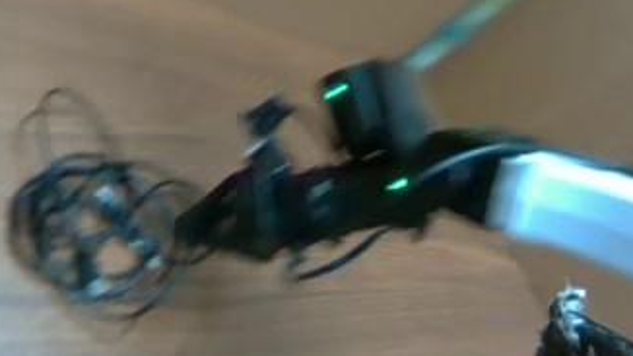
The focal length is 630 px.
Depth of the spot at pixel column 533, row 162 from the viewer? 0.418m
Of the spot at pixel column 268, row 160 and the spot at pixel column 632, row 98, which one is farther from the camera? the spot at pixel column 632, row 98
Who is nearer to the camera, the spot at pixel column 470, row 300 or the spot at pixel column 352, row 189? the spot at pixel column 352, row 189
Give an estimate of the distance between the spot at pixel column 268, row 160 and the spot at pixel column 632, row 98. 0.708m
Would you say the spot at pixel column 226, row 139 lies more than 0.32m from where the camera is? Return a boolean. true
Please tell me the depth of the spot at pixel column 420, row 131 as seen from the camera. 0.483m
